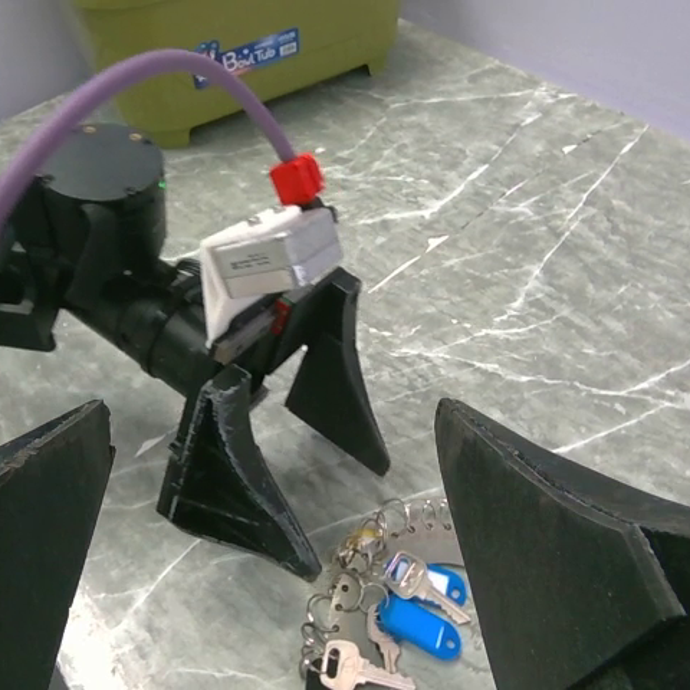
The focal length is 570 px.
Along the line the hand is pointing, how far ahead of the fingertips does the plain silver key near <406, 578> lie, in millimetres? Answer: approx. 27 millimetres
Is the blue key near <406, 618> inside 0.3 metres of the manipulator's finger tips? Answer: yep
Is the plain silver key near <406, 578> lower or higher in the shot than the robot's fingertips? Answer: lower
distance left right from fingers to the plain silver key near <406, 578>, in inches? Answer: 2.9 inches to the right
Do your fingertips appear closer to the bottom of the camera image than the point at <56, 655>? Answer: nope
